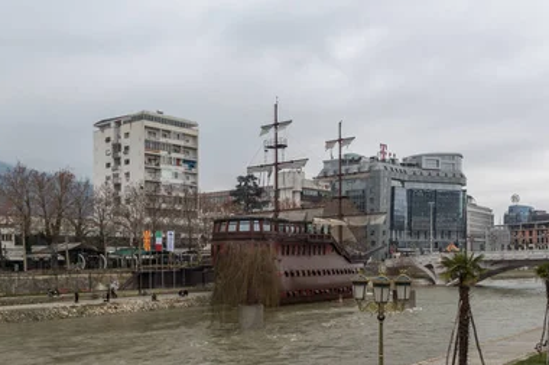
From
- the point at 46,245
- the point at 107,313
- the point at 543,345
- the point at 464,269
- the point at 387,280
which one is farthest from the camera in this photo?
the point at 46,245

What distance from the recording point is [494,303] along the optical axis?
57871mm

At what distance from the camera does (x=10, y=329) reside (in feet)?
113

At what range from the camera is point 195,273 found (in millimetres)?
62677

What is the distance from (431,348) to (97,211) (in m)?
52.6

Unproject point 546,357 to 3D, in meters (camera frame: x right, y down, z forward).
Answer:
(8.88, 5.76, 20.54)

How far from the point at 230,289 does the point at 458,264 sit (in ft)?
115

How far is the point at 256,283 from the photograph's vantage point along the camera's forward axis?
155 feet

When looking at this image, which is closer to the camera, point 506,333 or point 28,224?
point 506,333

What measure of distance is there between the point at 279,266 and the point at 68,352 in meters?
29.0

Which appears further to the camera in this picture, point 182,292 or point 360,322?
point 182,292

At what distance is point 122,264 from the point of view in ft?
244

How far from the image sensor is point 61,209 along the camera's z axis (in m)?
65.0

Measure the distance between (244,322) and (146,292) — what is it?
20.2 m

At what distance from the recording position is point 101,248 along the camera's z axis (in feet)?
243

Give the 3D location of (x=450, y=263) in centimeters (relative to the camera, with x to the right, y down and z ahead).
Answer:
(383, 179, 1367)

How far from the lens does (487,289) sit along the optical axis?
8154 centimetres

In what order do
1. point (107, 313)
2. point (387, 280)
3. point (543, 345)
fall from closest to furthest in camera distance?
point (387, 280) → point (543, 345) → point (107, 313)

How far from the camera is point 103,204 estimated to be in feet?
235

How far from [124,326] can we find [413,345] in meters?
17.4

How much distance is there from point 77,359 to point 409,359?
13972mm

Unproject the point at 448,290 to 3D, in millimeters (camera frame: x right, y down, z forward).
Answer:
(21542, 13585, 77305)

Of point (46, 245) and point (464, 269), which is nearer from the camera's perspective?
point (464, 269)
